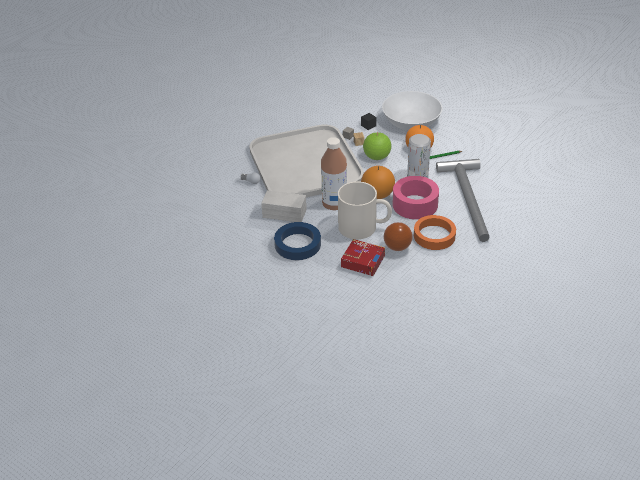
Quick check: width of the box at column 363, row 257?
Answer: 8 centimetres
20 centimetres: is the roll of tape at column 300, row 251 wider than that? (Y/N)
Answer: N
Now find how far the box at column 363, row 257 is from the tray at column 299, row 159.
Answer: 44 centimetres
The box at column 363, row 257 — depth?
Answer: 199 centimetres
